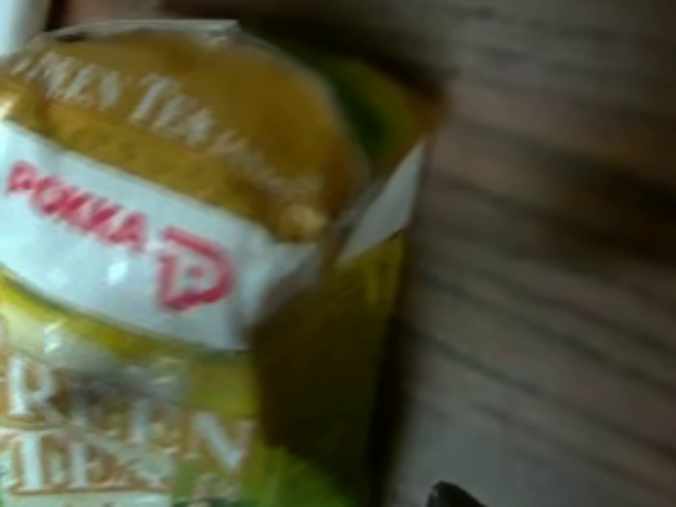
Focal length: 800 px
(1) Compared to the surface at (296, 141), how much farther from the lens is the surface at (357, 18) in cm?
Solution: Around 2.7 centimeters, I think.
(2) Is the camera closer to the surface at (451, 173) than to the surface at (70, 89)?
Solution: Nope.
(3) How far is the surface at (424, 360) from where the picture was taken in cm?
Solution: Close to 13.7 centimeters.
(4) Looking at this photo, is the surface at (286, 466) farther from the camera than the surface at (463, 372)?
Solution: Nope.
